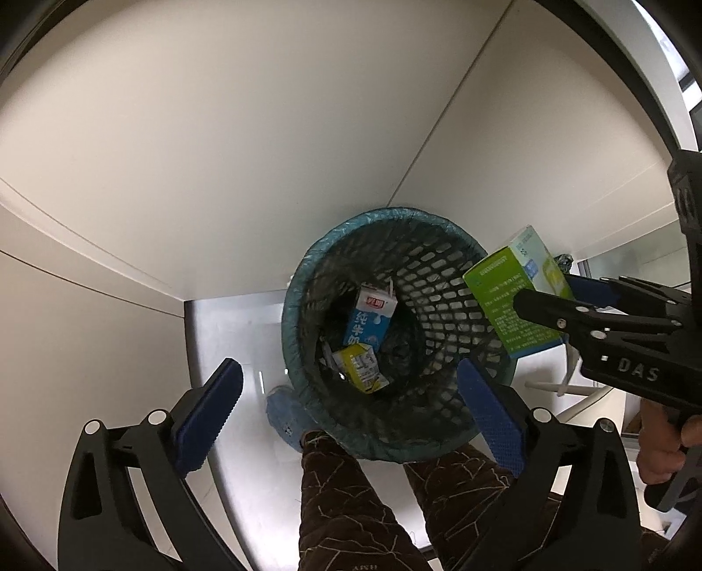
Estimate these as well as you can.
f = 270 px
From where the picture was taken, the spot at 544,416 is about 6 centimetres away.
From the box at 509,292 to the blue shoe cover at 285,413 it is 67 centimetres.
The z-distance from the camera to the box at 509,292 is 15 centimetres.
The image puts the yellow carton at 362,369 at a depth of 45 centimetres.
